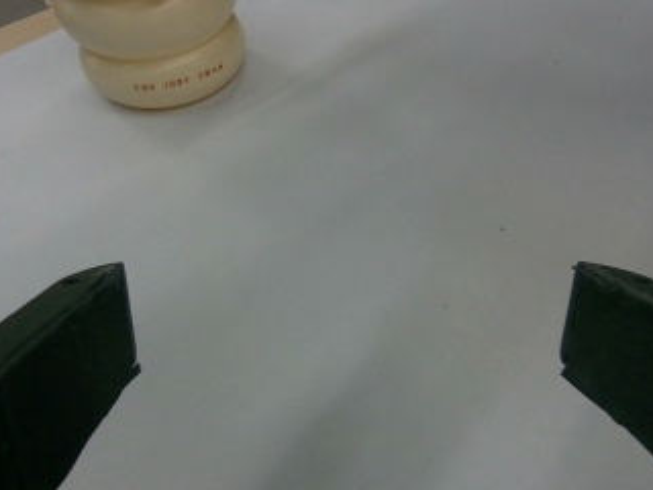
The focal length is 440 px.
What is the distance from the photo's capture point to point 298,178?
0.779 feet

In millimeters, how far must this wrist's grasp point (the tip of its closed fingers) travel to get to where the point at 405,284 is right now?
89

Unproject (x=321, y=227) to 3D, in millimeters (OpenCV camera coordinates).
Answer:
(-3, -9, 218)

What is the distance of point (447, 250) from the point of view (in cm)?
20.9

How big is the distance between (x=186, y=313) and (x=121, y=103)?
0.498 feet

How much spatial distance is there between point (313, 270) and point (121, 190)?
0.116 meters

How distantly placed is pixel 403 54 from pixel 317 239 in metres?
0.173

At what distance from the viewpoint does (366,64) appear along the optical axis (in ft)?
0.992

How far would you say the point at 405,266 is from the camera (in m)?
0.204

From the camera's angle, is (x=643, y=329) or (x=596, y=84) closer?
(x=643, y=329)

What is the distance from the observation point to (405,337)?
183mm

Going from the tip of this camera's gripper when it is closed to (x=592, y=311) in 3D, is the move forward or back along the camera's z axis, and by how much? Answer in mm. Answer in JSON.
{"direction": "back", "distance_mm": 33}

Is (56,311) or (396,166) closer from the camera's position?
(56,311)

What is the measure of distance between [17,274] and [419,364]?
0.187 meters

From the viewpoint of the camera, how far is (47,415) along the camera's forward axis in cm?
6.5

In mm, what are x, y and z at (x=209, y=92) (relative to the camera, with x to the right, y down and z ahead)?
(-73, -94, 272)

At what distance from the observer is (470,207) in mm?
225

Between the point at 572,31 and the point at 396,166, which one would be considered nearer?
the point at 396,166

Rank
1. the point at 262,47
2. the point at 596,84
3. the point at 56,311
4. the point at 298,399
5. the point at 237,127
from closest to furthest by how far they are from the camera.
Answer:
1. the point at 56,311
2. the point at 298,399
3. the point at 237,127
4. the point at 596,84
5. the point at 262,47

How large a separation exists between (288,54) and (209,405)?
244 millimetres

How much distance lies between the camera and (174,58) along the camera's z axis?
248mm

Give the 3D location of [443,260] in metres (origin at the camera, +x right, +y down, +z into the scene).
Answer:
(0.054, 0.007, 0.206)

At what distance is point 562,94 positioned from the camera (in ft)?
0.919

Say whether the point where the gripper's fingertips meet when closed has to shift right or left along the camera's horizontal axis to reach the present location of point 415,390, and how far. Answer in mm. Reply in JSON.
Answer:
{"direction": "right", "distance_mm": 28}

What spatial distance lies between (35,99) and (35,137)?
0.042m

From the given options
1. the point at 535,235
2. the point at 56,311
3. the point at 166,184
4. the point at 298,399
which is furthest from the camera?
the point at 166,184

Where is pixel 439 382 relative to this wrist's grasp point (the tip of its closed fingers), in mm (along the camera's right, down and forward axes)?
(38, 46, 58)
